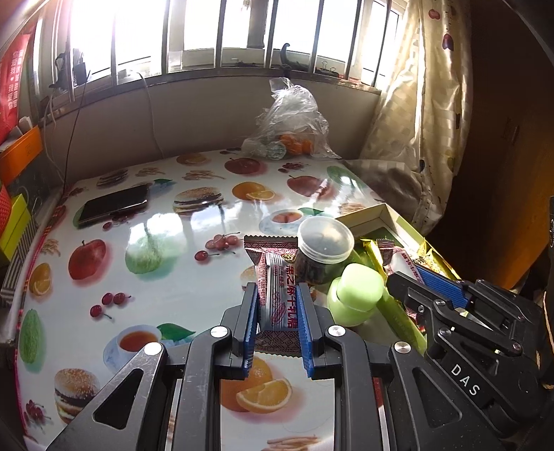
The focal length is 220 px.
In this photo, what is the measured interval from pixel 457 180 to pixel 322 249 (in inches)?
30.26

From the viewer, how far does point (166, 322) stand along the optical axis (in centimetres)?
20.8

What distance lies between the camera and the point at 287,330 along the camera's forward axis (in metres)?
0.10

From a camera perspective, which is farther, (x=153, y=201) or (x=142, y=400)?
(x=153, y=201)

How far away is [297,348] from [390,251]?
98 millimetres

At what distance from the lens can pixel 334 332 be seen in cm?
7.6

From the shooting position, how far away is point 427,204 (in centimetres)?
61.2

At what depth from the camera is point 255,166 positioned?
489 millimetres

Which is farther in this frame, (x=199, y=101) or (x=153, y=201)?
(x=199, y=101)

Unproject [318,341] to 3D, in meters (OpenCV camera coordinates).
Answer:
(0.016, 0.043, 0.072)

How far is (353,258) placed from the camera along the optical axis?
0.894 feet

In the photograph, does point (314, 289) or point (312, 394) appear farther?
point (314, 289)

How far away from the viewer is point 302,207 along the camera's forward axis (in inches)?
15.32

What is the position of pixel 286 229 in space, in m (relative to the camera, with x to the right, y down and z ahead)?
(0.015, 0.006, 0.342)

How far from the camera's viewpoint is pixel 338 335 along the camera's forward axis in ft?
0.24

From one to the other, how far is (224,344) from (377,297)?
0.17 m

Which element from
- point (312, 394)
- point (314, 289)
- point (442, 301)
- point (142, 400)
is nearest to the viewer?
point (142, 400)

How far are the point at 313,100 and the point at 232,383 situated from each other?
525mm

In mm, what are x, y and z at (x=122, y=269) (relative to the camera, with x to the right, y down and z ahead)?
(-218, 60, 247)

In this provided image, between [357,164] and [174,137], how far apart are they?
0.59 meters

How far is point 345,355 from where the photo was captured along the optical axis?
63mm

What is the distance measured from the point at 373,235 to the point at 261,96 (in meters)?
0.47

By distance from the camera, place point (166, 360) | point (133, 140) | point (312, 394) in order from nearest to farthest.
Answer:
point (166, 360), point (312, 394), point (133, 140)
